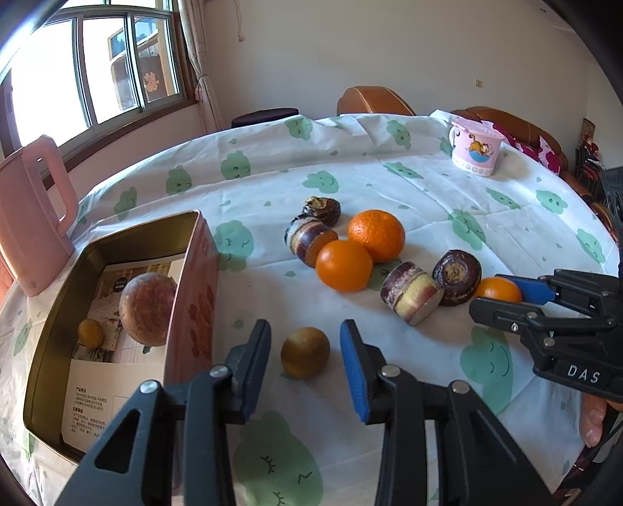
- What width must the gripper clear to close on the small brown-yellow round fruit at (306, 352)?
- 26 millimetres
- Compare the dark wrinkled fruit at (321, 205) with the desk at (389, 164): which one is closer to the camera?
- the dark wrinkled fruit
